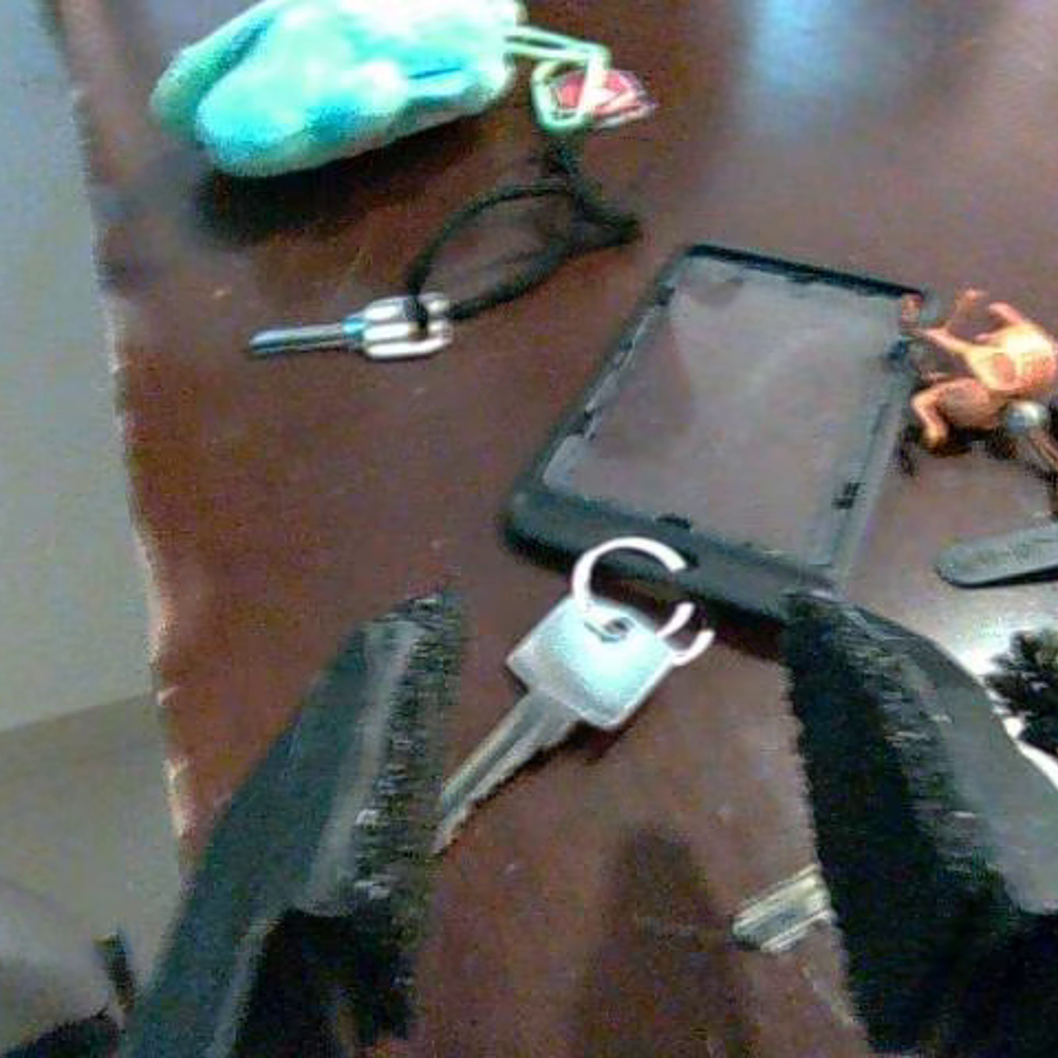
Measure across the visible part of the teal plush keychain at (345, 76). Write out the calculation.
Physical size: about 13.9 cm
Opposite edges: (150, 104), (585, 43)
Size in pixels = sqrt((585 - 150)^2 + (104 - 43)^2) = 439 px
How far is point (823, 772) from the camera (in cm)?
9.7
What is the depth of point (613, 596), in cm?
16.5
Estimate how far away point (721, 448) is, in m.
0.18
